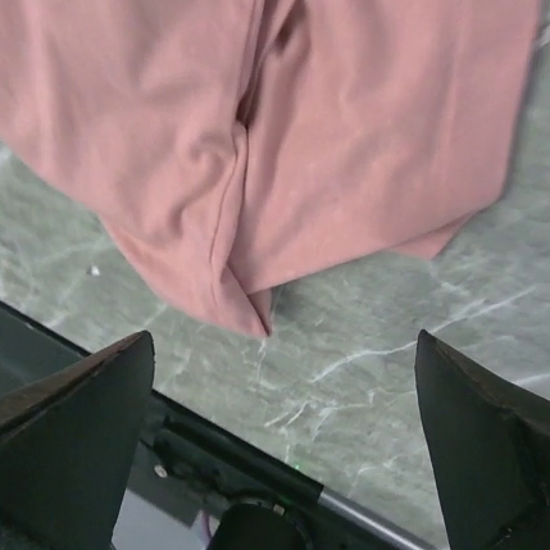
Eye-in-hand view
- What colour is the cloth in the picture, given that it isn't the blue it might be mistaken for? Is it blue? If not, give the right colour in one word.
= Pink
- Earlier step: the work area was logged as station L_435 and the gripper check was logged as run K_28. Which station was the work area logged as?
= Station L_435
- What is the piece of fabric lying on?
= A marbled surface with pale veins
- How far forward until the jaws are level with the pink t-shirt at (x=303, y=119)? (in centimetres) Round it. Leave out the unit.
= 10
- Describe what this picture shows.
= A rumpled pink piece of fabric lies on a grey-green marbled surface, with two dark gripper fingers reaching in from the lower corners.
